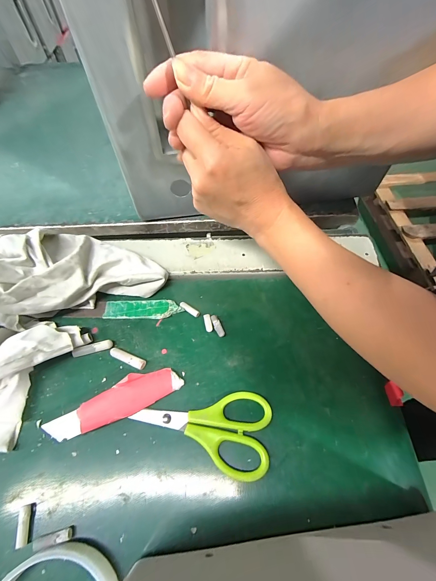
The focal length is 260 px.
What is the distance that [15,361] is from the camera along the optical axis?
0.662ft

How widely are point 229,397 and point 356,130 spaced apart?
0.227 metres

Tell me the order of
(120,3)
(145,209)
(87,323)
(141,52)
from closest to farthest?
(120,3) < (141,52) < (87,323) < (145,209)

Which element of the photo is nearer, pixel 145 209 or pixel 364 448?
pixel 364 448

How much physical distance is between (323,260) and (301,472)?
0.155m

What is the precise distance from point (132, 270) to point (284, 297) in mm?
154

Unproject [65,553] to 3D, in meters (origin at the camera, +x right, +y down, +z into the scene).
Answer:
(-0.096, 0.165, 0.163)

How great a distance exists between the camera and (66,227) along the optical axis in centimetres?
32.8

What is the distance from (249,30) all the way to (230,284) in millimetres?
199

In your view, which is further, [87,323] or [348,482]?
[87,323]

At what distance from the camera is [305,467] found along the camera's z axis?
0.190 metres

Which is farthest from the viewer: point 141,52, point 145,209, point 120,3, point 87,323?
point 145,209

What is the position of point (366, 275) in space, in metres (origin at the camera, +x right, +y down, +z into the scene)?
(0.101, -0.010, 0.177)

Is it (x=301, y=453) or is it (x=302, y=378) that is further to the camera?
(x=302, y=378)

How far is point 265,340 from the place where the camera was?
0.237m

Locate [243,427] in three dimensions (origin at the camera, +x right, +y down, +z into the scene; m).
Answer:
(0.020, 0.105, 0.198)

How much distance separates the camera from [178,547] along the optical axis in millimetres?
168

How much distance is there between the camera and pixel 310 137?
186mm

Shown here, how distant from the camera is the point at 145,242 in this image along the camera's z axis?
287 mm

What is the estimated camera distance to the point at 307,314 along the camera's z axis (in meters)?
0.250

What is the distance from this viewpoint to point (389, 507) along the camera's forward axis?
0.571 feet

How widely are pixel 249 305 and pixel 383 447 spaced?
0.152 m

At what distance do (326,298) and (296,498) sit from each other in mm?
141
